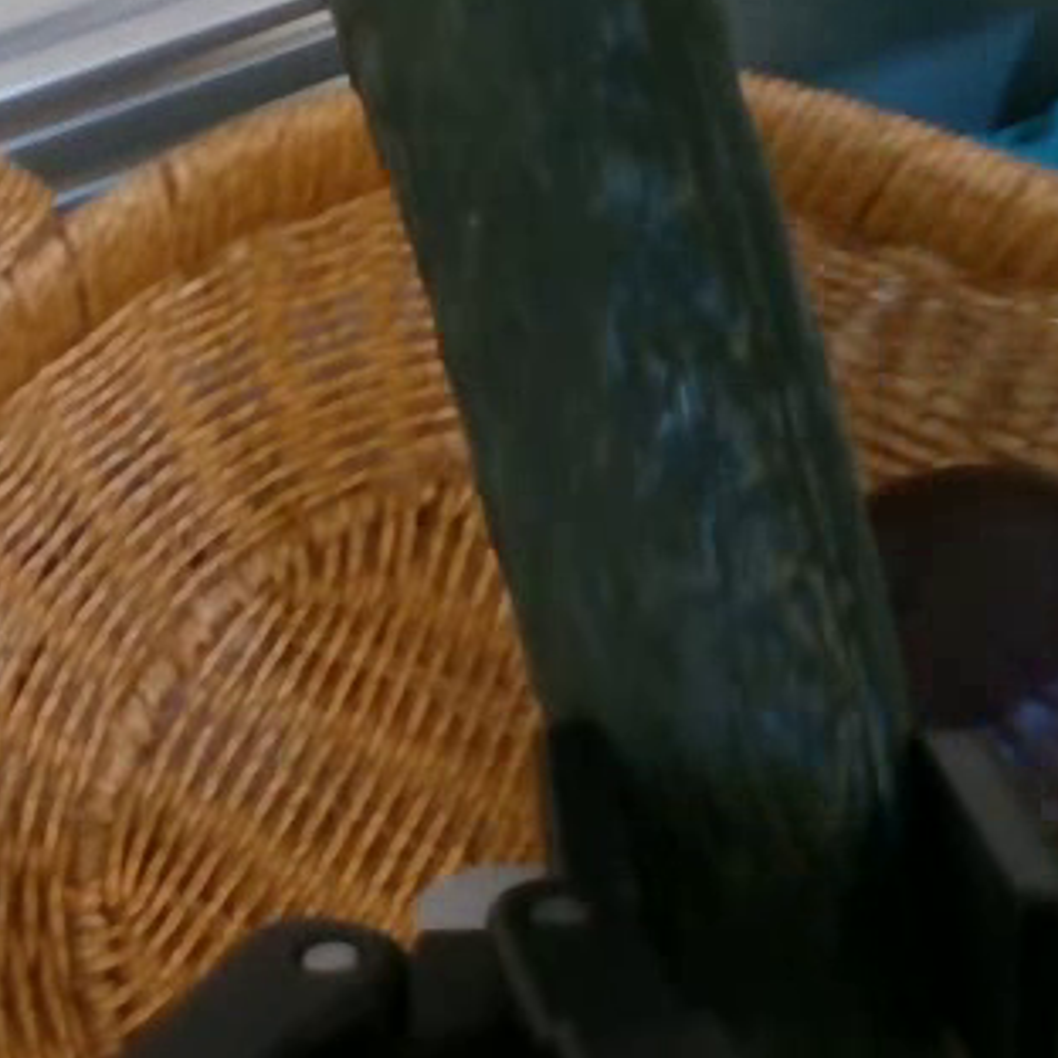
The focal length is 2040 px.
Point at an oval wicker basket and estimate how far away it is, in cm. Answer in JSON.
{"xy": [123, 666], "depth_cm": 37.7}
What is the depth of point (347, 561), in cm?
39.4
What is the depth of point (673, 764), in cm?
16.8
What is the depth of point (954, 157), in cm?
36.2
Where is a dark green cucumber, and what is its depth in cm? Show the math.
Pixel: (530, 22)
Edges: (475, 459), (821, 350)
Size in the image = sqrt((821 - 475)^2 + (459 - 350)^2) = 363 px
Real size ≈ 3.0 cm
Depth = focal length * real size / size in the image = 2040 * 3.0 / 363 = 16.9 cm
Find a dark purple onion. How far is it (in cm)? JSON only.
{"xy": [1056, 645], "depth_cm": 30.7}
